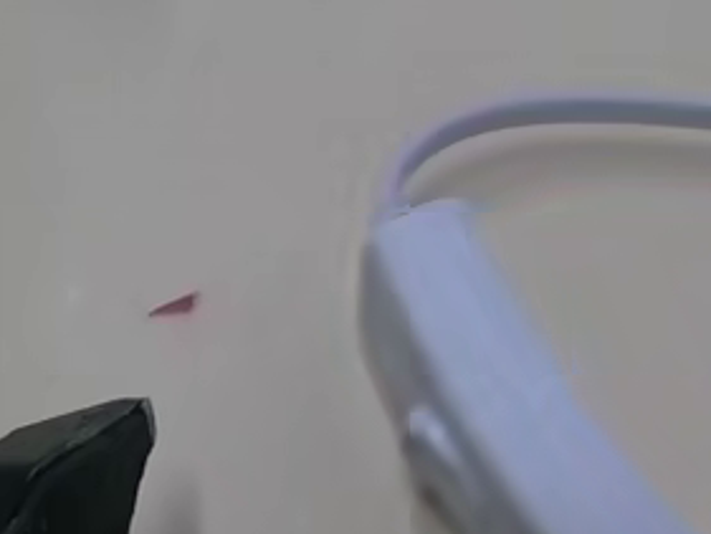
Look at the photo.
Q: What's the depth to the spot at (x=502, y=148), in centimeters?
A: 16.3 cm, roughly.
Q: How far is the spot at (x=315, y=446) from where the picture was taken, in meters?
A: It's roughly 0.130 m from the lens.
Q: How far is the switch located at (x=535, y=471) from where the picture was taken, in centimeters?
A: Close to 10.7 cm.
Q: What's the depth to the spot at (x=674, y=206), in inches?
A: Looks like 6.3 in.
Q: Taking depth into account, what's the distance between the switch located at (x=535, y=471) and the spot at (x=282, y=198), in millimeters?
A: About 65 mm apart.
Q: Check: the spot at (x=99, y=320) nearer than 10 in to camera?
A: Yes
